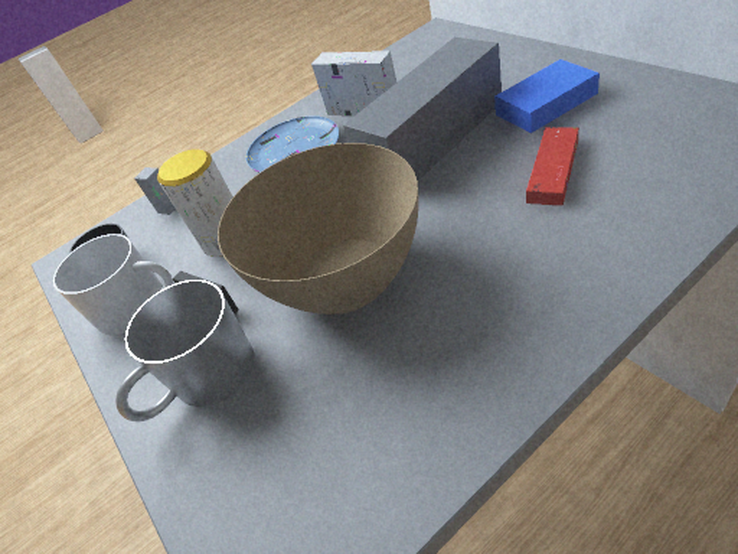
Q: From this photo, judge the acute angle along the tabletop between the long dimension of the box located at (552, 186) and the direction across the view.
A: around 68°
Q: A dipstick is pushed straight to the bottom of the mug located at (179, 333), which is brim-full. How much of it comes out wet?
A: around 8.1 cm
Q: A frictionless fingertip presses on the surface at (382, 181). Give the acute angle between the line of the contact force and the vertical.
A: around 71°
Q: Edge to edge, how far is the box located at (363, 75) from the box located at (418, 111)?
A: around 6.1 cm
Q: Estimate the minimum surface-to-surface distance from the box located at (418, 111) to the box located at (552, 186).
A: around 10.0 cm
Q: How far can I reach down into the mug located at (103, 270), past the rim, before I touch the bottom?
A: around 7.2 cm
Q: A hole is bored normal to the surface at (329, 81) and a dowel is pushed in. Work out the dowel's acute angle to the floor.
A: around 0°
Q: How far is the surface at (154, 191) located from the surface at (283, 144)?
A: around 20.2 cm
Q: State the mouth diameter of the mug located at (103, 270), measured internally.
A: around 8.8 cm
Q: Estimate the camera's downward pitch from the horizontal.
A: around 45°
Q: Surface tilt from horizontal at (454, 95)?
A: around 90°
